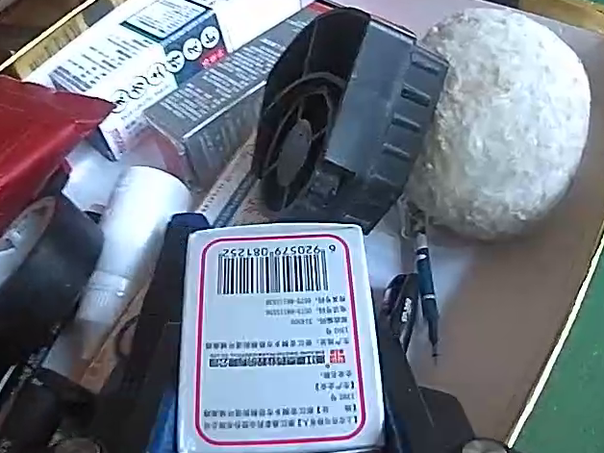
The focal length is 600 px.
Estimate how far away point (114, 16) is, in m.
0.27
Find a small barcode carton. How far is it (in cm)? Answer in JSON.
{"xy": [279, 401], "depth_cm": 9.3}
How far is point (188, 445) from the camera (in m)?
0.09
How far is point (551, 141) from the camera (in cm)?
14.6
